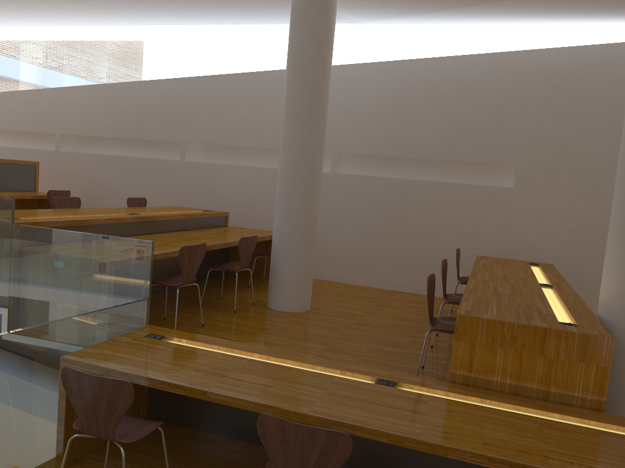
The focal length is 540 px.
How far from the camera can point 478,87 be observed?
6.24 m

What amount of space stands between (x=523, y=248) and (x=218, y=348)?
4252 millimetres

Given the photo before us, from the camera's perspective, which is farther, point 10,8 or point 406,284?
point 10,8

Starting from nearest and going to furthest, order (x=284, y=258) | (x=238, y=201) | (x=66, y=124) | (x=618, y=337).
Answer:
(x=618, y=337)
(x=284, y=258)
(x=238, y=201)
(x=66, y=124)

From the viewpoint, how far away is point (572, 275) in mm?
6041

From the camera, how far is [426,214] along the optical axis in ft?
21.4

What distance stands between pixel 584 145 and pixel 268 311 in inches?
153

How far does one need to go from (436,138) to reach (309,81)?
213 centimetres

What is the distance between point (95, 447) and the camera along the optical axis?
10.1 feet

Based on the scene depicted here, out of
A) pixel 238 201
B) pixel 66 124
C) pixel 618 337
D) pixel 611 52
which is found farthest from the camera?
pixel 66 124

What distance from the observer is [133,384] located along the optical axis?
333 cm

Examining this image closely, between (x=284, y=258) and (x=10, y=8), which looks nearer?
(x=284, y=258)

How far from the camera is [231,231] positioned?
20.1 ft

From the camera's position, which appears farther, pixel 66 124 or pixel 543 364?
pixel 66 124

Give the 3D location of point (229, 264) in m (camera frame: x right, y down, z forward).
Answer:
(-0.81, 0.30, 5.26)

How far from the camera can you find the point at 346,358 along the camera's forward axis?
12.8 ft

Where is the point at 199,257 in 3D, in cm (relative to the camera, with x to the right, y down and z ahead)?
(-88, 18, 421)

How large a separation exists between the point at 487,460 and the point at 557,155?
473 centimetres

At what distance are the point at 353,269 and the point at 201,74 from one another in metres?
3.43

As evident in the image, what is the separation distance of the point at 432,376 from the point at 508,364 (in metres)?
0.92

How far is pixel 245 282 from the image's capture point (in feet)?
20.9

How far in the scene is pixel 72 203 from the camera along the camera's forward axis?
19.0 ft

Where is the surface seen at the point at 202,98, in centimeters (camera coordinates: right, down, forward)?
(-150, -185, 739)
